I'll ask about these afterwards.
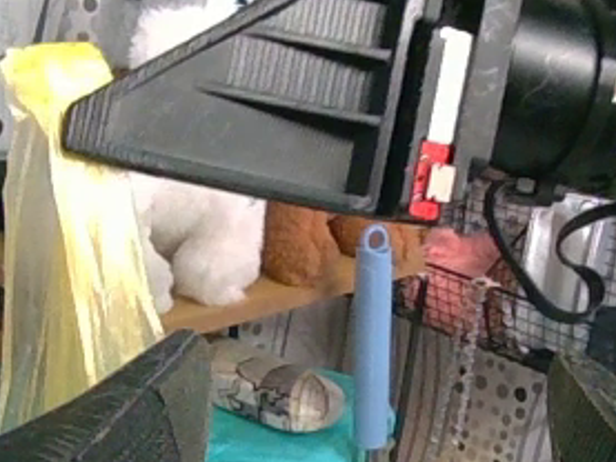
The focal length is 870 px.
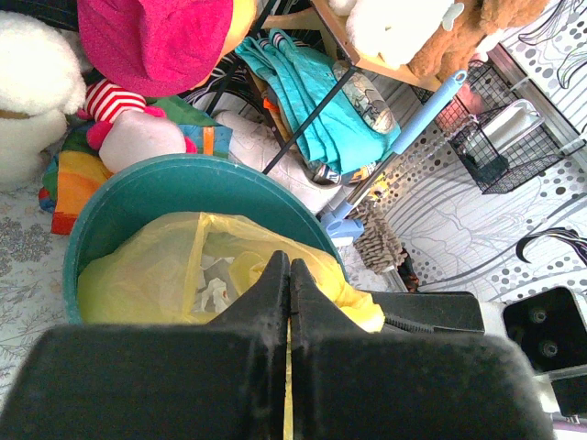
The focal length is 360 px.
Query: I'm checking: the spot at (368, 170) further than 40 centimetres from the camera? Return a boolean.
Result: true
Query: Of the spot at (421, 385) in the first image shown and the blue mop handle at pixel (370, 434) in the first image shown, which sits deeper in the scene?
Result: the spot at (421, 385) in the first image shown
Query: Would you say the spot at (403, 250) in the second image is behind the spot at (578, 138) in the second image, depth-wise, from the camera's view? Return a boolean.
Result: true
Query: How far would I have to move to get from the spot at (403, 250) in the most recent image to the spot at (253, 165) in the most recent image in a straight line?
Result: 43.9 centimetres
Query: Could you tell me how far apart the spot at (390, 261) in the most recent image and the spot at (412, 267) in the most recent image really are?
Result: 11.6 centimetres
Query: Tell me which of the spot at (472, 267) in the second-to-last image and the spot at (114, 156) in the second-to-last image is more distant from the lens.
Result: the spot at (472, 267) in the second-to-last image
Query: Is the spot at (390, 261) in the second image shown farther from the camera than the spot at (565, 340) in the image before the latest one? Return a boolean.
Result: true
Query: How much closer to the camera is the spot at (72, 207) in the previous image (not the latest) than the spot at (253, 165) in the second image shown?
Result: 50.7 centimetres
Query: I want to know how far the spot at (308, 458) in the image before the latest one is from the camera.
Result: 58.4 centimetres
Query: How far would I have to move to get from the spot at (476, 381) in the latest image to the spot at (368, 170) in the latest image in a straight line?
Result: 60.2 centimetres
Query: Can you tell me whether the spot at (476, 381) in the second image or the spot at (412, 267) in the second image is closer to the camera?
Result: the spot at (476, 381) in the second image
